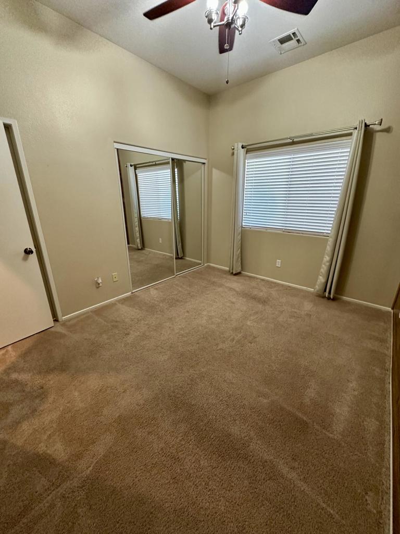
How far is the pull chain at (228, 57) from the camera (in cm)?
163.4
